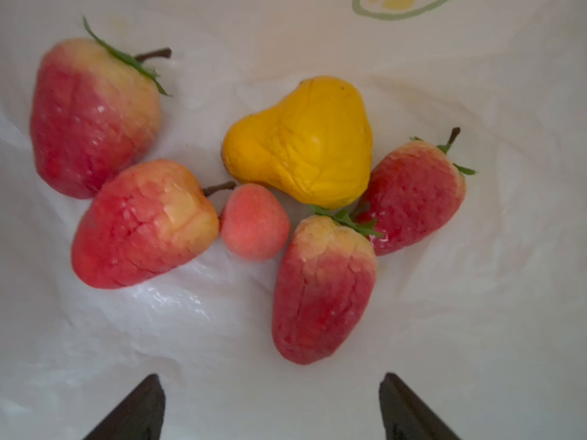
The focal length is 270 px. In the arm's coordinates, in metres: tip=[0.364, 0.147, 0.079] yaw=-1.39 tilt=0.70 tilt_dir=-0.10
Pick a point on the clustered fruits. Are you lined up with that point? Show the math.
Clustered fruits: pixel (255, 223)
Going straight down, the gripper lands at: (242, 350)
Error right in the image ≈ 0.000 m
Error up in the image ≈ 0.063 m
Image right, in the arm's axes = (cos(yaw), sin(yaw)) = (cos(-1.39), sin(-1.39)) = (0.180, -0.984)
Image up, in the arm's axes = (-sin(yaw), cos(yaw)) = (0.984, 0.180)
Move = error right * image right + error up * image up = 0.000 * (0.180, -0.984) + 0.063 * (0.984, 0.180) = (0.062, 0.011) m
Goal = tip + move = (0.364, 0.147) + (0.062, 0.011) = (0.426, 0.158) m
Length of the move = sqrt(0.062^2 + 0.011^2) = 0.063 m
Lined up (within 0.02 m)? 0.063 >= 0.02, so no
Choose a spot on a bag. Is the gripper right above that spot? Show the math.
Bag: pixel (0, 326)
Going straight down, the gripper lands at: (242, 350)
Error right in the image ≈ -0.122 m
Error up in the image ≈ 0.015 m
Image right, in the arm's axes = (cos(yaw), sin(yaw)) = (cos(-1.39), sin(-1.39)) = (0.180, -0.984)
Image up, in the arm's axes = (-sin(yaw), cos(yaw)) = (0.984, 0.180)
Move = error right * image right + error up * image up = -0.122 * (0.180, -0.984) + 0.015 * (0.984, 0.180) = (-0.007, 0.123) m
Goal = tip + move = (0.364, 0.147) + (-0.007, 0.123) = (0.357, 0.270) m
Length of the move = sqrt((-0.007)^2 + 0.123^2) = 0.123 m
Lined up (within 0.02 m)? 0.123 >= 0.02, so no
